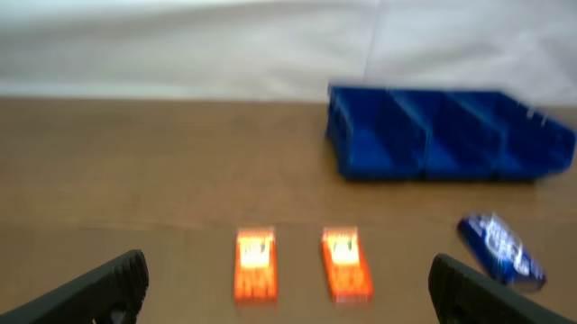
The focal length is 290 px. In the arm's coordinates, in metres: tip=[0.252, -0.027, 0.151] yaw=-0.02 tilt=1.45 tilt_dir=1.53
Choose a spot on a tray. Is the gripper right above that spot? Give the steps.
Tray: at (445, 134)
Going straight down, the gripper lands: below the image
Offset right in the image ~ 0.242 m
Offset up in the image ~ 0.354 m
Image right, in the arm's axes = (cos(yaw), sin(yaw)) = (cos(-0.02), sin(-0.02)) = (1.000, -0.020)
Image up, in the arm's axes = (-sin(yaw), cos(yaw)) = (0.020, 1.000)
Move = offset right * image right + offset up * image up = 0.242 * (1.000, -0.020) + 0.354 * (0.020, 1.000) = (0.249, 0.349) m
Target = tip + move = (0.252, -0.027) + (0.249, 0.349) = (0.501, 0.322) m
Distance to move = sqrt(0.249**2 + 0.349**2) = 0.429 m
Lined up (within 0.02 m)? 0.429 >= 0.02, so no
